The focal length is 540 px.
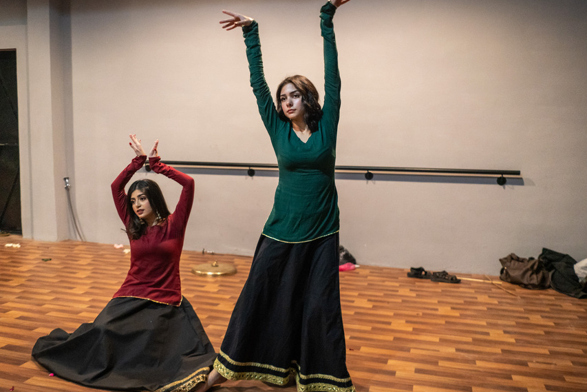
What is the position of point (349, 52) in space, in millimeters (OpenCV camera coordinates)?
(564, -1439, 5429)

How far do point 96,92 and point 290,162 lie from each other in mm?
4564

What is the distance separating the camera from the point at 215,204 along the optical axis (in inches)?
233

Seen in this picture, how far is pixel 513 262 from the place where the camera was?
493 cm

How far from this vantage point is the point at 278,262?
238cm

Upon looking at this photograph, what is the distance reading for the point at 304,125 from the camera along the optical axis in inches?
95.8

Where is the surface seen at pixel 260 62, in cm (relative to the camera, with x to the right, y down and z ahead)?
(-15, -59, 238)

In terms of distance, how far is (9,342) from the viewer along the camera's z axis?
306cm

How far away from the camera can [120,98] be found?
6.13 metres

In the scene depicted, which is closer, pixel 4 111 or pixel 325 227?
pixel 325 227

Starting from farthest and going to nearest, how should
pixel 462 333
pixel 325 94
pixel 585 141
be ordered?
pixel 585 141 > pixel 462 333 > pixel 325 94

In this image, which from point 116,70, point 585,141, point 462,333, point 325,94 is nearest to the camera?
point 325,94

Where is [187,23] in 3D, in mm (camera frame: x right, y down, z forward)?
(-1154, -1877, 5858)

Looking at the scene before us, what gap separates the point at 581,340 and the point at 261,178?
3367 mm

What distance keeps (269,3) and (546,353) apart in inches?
164

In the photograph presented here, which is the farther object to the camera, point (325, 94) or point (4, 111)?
point (4, 111)

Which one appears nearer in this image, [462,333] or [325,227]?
[325,227]

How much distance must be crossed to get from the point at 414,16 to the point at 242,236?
284 centimetres

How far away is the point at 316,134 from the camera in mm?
2373

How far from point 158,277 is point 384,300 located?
83.1 inches

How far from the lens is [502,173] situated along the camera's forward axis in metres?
5.06

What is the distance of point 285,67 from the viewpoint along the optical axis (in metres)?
5.59

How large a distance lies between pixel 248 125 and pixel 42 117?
2.42 m
